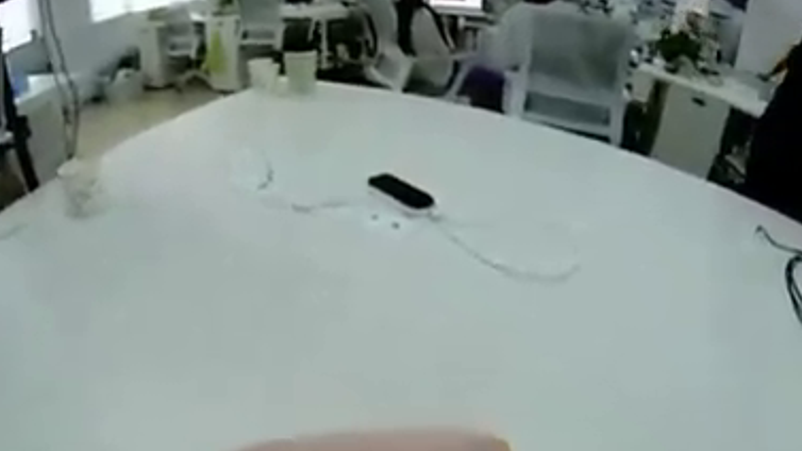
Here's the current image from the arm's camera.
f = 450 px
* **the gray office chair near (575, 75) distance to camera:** 65.7 inches
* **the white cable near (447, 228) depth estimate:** 23.4 inches
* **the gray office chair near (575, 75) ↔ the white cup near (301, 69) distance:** 49.3 inches
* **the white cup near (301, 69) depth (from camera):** 38.7 inches
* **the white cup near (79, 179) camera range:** 22.0 inches
